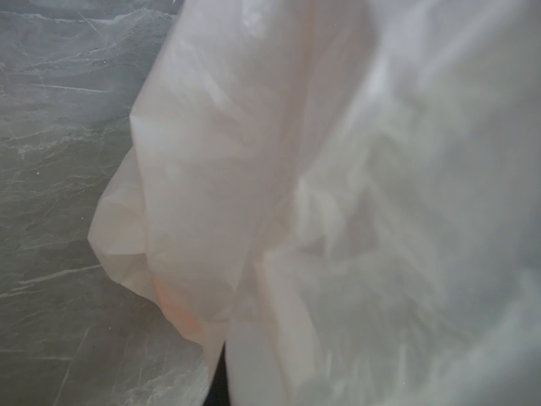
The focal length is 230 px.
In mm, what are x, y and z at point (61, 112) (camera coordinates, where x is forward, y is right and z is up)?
(182, -188, 76)

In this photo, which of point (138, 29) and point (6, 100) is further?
point (138, 29)

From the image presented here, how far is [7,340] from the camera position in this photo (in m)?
0.143

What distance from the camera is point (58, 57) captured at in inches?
7.52

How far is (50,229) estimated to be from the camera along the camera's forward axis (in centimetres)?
16.4

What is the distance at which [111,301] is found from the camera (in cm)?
16.6

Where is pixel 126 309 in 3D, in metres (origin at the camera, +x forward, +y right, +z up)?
(0.168, -0.114, -0.079)

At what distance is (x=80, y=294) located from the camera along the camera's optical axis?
0.529 feet

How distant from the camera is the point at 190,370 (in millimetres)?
173

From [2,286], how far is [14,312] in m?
0.021

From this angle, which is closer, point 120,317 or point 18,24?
point 120,317

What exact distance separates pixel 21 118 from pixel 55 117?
2.7cm

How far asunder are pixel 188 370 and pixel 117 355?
55 mm

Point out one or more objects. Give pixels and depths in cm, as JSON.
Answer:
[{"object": "grey marble tabletop", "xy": [15, 176], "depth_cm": 16.3}]

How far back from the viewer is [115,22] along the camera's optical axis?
0.699ft

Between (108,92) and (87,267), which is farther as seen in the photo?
(108,92)

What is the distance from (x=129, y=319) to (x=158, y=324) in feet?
0.074

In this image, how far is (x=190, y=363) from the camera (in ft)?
0.570
